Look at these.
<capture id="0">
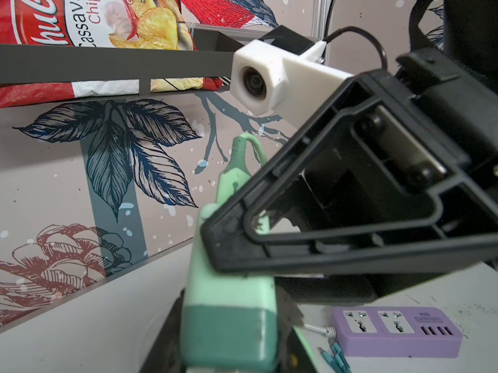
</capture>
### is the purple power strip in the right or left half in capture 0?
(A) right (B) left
A

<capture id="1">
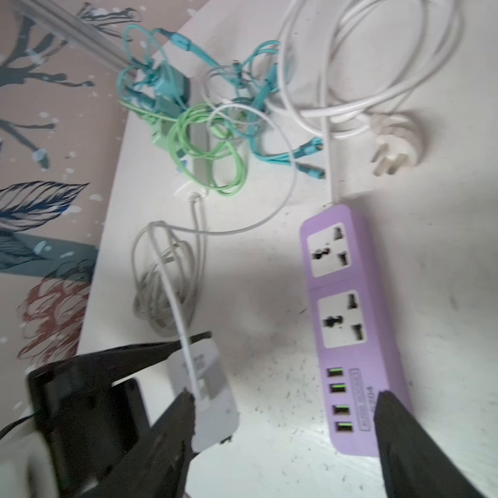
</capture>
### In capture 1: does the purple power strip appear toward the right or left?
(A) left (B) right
B

